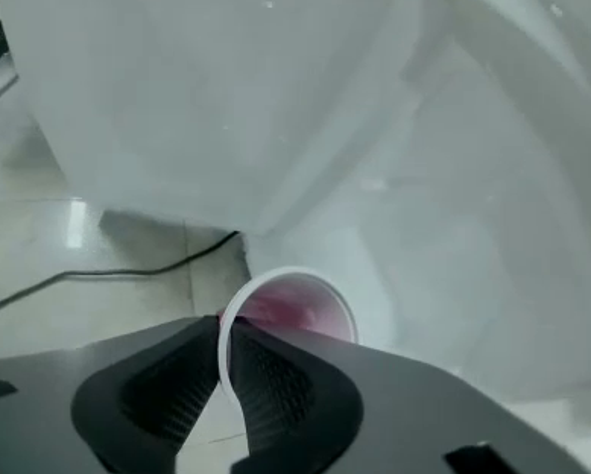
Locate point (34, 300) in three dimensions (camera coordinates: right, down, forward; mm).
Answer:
(-342, 107, 186)

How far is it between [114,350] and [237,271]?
12.11 inches

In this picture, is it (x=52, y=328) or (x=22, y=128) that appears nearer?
(x=52, y=328)

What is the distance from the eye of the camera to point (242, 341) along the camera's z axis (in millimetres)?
95

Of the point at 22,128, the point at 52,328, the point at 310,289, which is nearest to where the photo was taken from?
the point at 310,289

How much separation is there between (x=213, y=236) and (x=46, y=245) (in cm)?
27.2

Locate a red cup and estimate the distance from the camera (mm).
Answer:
[297, 312], 137 mm

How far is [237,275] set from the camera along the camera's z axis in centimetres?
36.2

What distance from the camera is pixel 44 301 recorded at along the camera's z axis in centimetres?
19.5

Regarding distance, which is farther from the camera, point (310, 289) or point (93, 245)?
point (93, 245)

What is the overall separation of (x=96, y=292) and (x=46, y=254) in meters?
0.103

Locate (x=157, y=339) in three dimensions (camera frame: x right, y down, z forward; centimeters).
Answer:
(-4.9, 4.1, 7.3)

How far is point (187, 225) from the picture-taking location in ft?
1.150

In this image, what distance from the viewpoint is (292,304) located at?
13.6cm

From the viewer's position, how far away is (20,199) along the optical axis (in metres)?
0.204

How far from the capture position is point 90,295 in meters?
0.235

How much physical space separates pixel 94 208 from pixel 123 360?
34.9 centimetres

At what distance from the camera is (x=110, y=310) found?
24.5 centimetres
